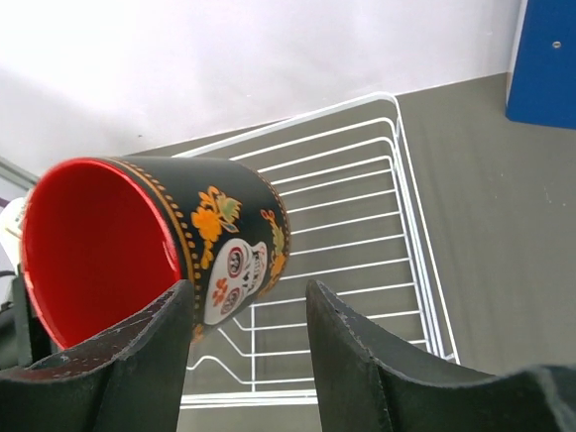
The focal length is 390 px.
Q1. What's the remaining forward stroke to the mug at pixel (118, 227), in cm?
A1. 5.9 cm.

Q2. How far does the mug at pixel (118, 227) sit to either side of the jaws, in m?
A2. Left 0.073 m.

